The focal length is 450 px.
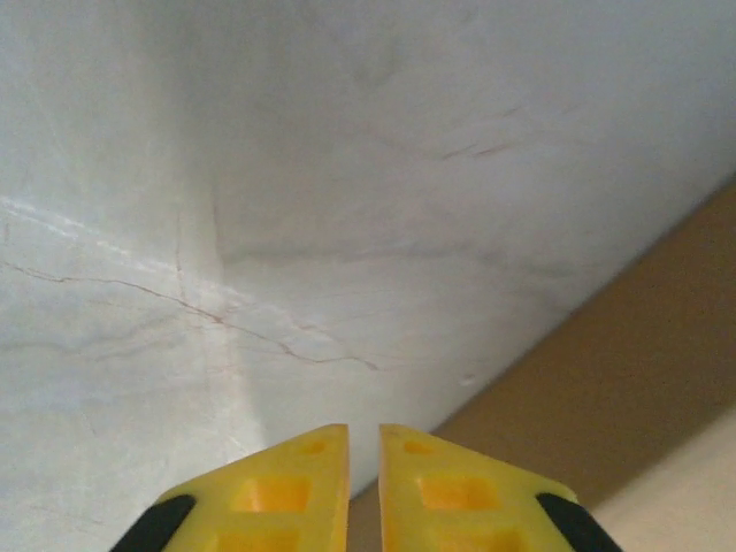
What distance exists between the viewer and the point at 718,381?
0.365ft

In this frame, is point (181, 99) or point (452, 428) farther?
point (452, 428)

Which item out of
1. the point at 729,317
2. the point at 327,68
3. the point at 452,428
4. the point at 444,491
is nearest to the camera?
the point at 444,491

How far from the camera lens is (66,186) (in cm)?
8.9

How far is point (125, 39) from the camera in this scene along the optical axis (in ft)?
0.26

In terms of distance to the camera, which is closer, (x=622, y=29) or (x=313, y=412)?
(x=622, y=29)

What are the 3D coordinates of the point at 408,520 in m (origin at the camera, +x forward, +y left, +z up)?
(0.057, -0.006, -0.031)

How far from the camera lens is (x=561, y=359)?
14.8 cm

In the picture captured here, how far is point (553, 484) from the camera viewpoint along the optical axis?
6.6cm

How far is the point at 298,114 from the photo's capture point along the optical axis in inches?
3.75

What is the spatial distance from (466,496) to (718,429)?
0.257 feet

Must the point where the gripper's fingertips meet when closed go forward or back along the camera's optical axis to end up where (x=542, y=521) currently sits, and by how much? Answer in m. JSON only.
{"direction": "back", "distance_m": 0.036}

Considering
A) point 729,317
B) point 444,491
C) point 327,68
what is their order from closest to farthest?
point 444,491, point 327,68, point 729,317

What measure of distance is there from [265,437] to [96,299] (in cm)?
6.8

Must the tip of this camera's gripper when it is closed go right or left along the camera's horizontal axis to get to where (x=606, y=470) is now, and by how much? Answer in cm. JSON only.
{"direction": "right", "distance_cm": 6.4}

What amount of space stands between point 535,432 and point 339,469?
0.09 metres

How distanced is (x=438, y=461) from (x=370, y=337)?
63 millimetres

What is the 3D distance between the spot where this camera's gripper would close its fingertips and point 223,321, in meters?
0.05

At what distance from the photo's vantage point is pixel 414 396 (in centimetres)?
15.3

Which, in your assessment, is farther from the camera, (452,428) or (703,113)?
(452,428)

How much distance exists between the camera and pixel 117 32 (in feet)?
0.26

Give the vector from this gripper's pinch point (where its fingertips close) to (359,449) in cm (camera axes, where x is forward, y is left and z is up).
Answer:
(6.7, 0.2, -2.6)

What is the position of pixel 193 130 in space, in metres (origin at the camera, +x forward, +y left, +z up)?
(0.091, 0.034, 0.030)

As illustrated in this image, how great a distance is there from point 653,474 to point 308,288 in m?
0.10

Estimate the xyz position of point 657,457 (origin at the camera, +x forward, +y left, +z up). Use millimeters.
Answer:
(112, -74, -45)

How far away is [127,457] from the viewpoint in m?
0.13
